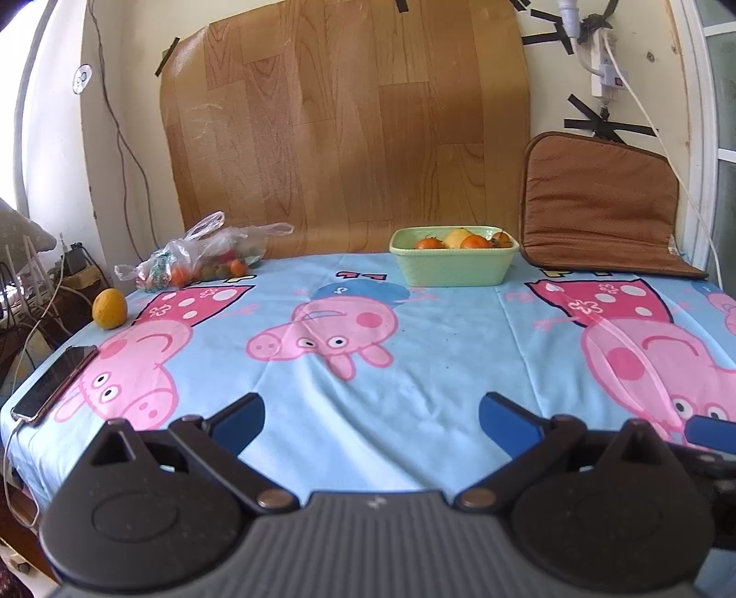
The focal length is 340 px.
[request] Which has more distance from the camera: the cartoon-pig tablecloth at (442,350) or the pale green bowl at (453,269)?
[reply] The pale green bowl.
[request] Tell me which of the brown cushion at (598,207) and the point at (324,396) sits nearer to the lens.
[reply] The point at (324,396).
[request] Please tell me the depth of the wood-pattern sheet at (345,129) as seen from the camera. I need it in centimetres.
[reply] 56 cm.
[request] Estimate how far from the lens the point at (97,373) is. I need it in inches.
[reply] 12 in.
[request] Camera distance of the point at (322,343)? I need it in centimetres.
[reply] 34 cm.
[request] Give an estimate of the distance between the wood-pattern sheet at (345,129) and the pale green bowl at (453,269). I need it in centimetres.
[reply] 35 cm.
